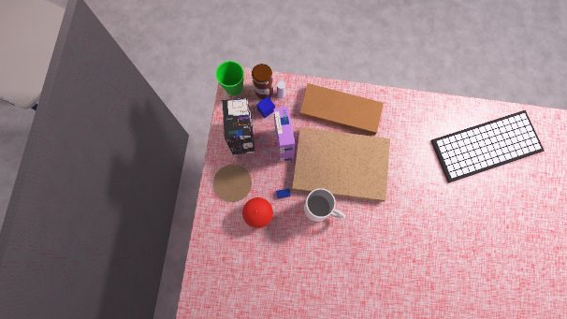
The depth of the mug @ (321, 206) is 114.3 cm.
The z-distance from the camera to pixel (259, 79) is 108.6 cm.
From the mug @ (321, 206) to the coaster @ (232, 182) it is 24.9 cm.
In camera coordinates, the can @ (262, 80) has a depth of 108.6 cm.
